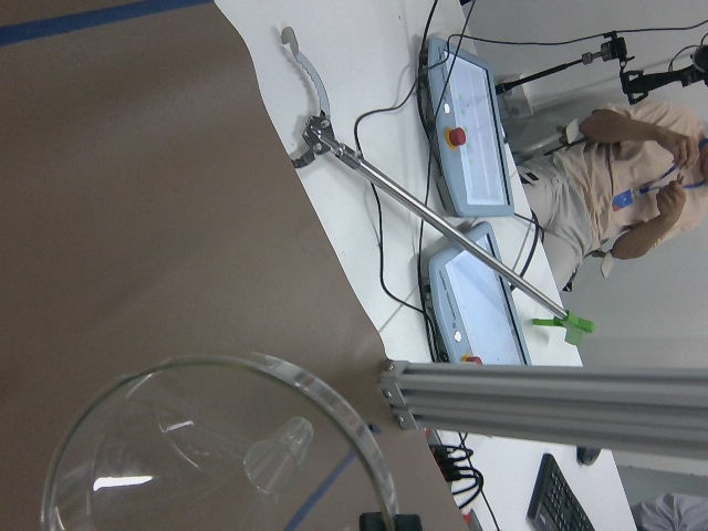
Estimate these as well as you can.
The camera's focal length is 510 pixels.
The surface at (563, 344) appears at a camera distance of 114.6 centimetres.
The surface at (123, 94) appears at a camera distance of 34.2 centimetres.
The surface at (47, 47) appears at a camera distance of 30.9 centimetres.
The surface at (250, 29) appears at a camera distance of 57.3 centimetres.
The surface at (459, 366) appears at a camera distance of 46.6 centimetres.
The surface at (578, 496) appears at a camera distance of 107.6 centimetres.
